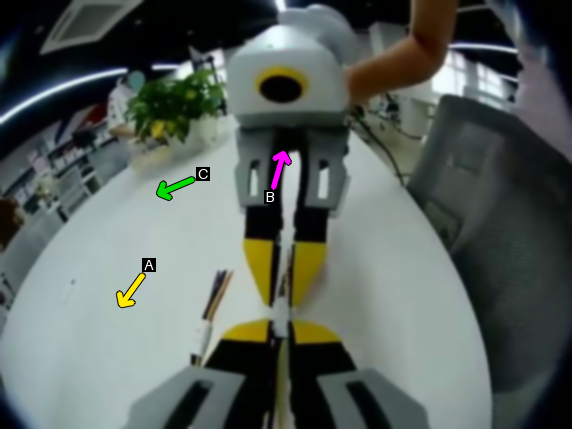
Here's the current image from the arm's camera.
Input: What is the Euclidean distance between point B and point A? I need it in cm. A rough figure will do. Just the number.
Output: 26
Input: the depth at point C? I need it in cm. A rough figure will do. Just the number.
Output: 43
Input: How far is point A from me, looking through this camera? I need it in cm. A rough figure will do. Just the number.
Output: 18
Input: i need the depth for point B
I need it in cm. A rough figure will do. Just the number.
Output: 16
